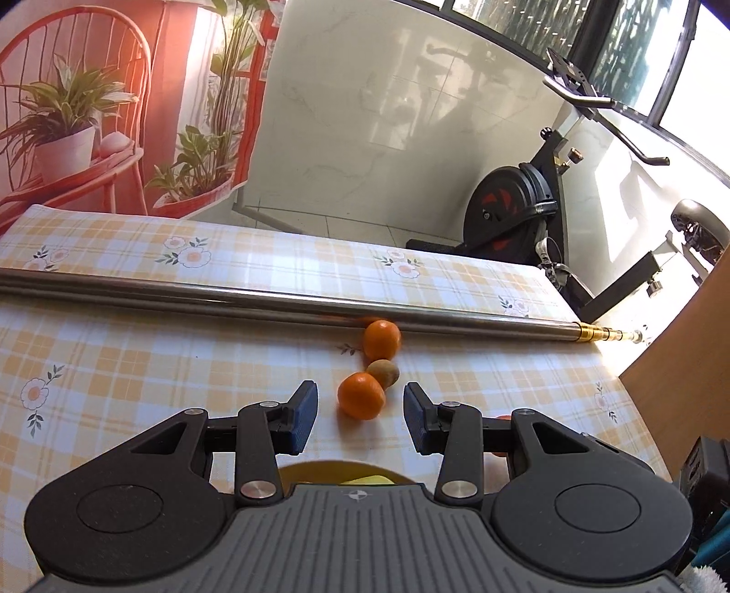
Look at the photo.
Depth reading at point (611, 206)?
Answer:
Approximately 0.980 m.
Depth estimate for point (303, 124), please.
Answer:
Approximately 1.140 m.
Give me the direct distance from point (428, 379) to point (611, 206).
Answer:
Approximately 1.191 m.
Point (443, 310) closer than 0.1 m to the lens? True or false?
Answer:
False.
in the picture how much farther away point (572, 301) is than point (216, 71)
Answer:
Approximately 0.232 m.
